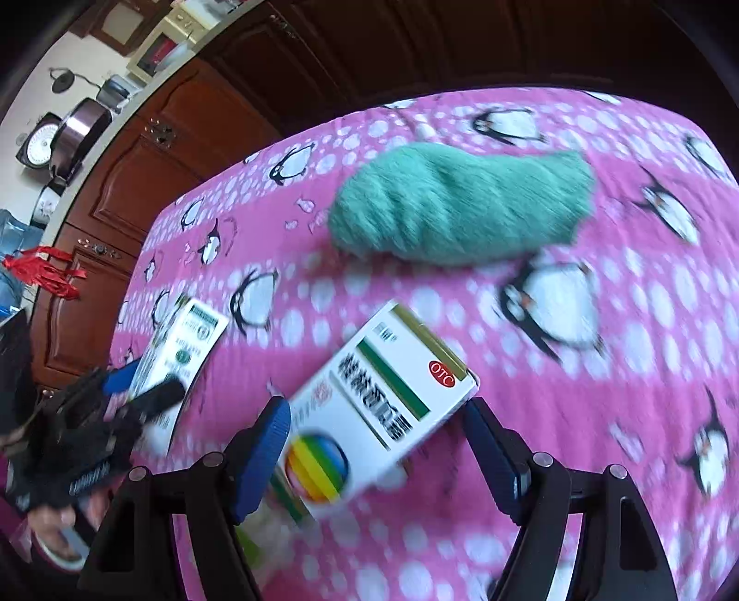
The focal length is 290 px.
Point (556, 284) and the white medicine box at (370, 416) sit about 10.4 centimetres from each other.
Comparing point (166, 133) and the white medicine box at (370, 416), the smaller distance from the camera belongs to the white medicine box at (370, 416).
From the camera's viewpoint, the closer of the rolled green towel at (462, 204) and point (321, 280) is the rolled green towel at (462, 204).
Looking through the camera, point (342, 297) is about 16.3 centimetres away.
